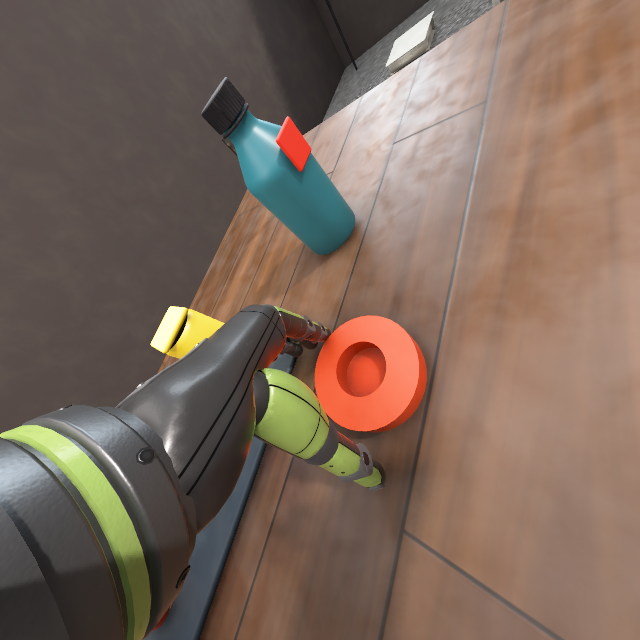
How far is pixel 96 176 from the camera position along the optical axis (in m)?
1.30

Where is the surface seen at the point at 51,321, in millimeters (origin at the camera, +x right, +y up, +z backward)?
(-1401, -8, -1218)

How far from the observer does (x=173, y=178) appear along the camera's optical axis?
1.57 meters

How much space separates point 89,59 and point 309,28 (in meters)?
2.16

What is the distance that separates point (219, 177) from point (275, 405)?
85.42 inches

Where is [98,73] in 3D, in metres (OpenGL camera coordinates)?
(-1.212, 1.349, -1.278)

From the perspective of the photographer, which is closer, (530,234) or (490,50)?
(530,234)

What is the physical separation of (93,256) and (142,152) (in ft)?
2.33

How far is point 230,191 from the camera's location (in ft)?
6.10

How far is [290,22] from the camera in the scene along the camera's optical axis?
7.067 ft

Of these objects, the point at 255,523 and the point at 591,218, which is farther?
the point at 255,523

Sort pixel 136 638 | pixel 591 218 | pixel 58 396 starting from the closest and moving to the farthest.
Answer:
pixel 136 638 → pixel 591 218 → pixel 58 396

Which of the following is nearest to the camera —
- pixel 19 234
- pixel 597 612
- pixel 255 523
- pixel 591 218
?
pixel 597 612

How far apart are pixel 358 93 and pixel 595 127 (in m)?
2.95

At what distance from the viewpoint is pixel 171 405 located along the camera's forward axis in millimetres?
67

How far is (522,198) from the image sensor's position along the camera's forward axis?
0.577 feet

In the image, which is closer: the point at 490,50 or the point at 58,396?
the point at 490,50

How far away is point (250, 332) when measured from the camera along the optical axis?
0.11 m

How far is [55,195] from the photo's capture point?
3.929 feet

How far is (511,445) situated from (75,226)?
6.240 ft

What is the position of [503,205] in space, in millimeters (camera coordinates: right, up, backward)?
(144, 90, -183)

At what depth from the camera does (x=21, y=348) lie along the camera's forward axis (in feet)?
3.78

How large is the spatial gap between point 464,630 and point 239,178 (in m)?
2.33
